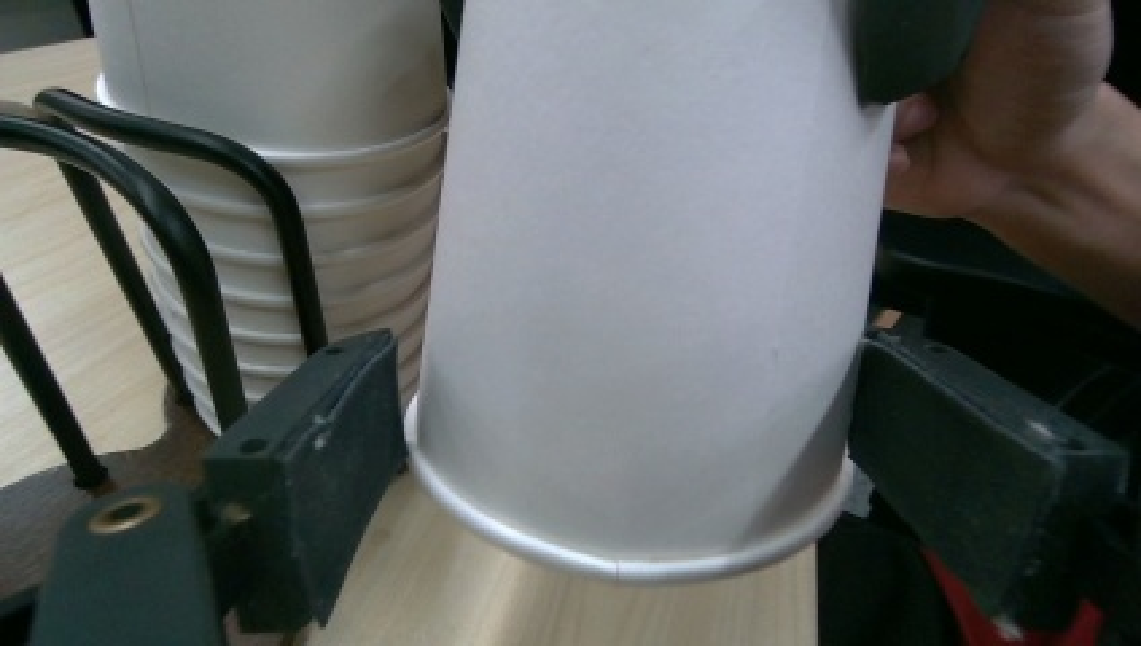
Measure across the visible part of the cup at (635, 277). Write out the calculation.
True size ≈ 6.3 cm
Edge pixels: (437, 255), (865, 304)
Size in the image = √((865 − 437)² + (304 − 255)²) = 431 px
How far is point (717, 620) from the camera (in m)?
0.199
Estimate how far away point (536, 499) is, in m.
0.086
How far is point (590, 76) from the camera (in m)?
0.062
